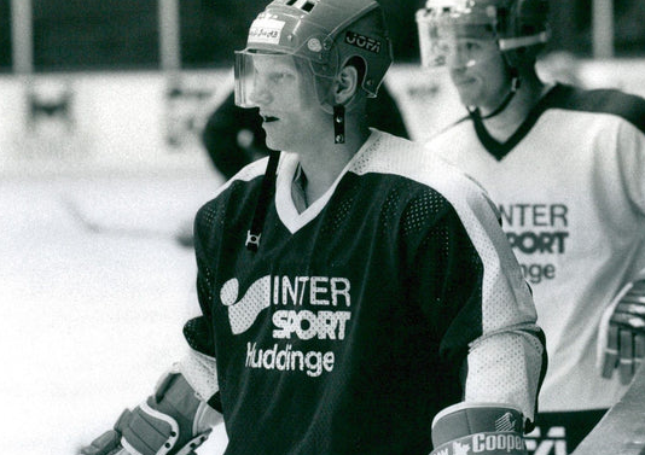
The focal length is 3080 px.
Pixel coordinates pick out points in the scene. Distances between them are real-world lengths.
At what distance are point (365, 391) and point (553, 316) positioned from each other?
2439mm

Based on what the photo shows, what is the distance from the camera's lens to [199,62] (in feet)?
97.0

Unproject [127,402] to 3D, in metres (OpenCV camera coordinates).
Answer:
(-0.62, 0.56, 9.85)

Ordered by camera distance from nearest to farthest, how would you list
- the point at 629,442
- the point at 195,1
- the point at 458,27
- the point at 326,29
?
the point at 629,442, the point at 326,29, the point at 458,27, the point at 195,1

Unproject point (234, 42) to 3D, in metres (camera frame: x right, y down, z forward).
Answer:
(-0.84, -1.77, 29.51)

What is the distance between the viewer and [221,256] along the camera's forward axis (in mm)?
3987

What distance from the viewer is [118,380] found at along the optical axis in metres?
10.7

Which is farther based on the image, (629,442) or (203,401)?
(203,401)

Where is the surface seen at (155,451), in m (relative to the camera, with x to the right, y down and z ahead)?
(-0.23, 0.31, 4.23)

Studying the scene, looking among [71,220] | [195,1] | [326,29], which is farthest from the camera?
[195,1]

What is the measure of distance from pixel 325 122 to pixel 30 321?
9935 millimetres

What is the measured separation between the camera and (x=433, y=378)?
147 inches

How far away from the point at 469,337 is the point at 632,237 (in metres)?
2.64

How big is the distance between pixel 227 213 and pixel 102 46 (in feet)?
84.9

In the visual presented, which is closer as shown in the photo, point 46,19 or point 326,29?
point 326,29

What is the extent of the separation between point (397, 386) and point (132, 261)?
45.7ft

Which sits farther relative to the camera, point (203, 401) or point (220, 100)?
point (220, 100)

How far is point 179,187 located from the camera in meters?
26.7

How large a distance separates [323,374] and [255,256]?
23 cm

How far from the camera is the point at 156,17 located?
98.2 feet

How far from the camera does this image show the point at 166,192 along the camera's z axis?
85.1ft

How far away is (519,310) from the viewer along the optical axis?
3598mm

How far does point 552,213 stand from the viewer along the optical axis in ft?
19.9
